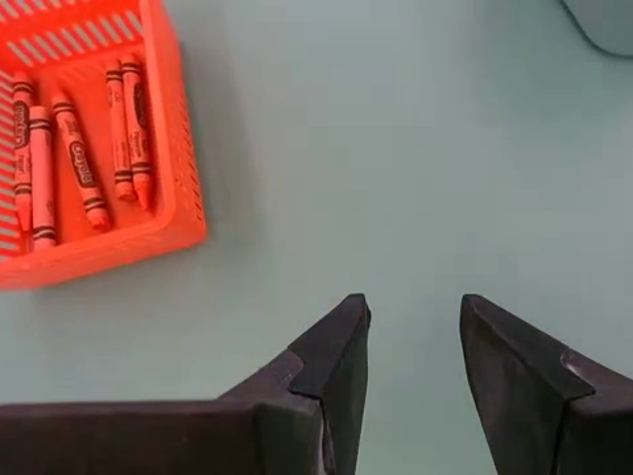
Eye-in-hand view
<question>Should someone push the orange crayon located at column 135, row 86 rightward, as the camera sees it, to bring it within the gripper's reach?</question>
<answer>yes</answer>
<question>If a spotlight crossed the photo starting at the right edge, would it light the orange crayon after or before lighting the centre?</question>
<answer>after</answer>
